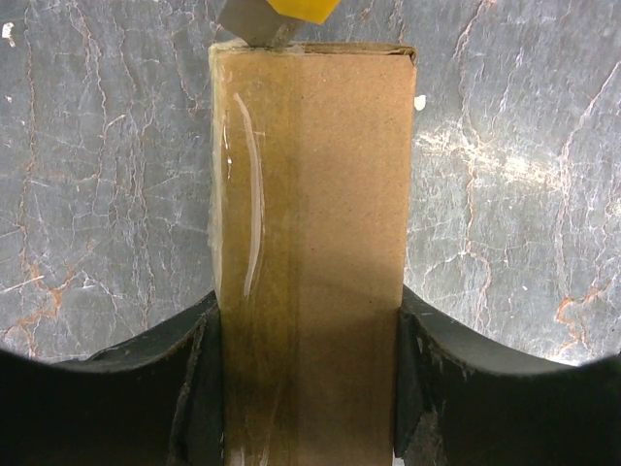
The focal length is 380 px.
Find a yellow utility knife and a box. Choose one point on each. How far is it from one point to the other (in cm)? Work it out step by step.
Yellow utility knife: pixel (266, 23), depth ≈ 9.2 cm
Box: pixel (313, 116), depth ≈ 9.7 cm
Difference in the image plane ≈ 2.4 cm
Depth difference = 9.7 − 9.2 = 0.5 cm
Total distance = √(difference in the image plane² + depth difference²) = √(2.4² + 0.5²) = 2.5 cm
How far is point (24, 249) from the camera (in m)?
0.199
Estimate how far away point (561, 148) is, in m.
0.186
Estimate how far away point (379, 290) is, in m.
0.103
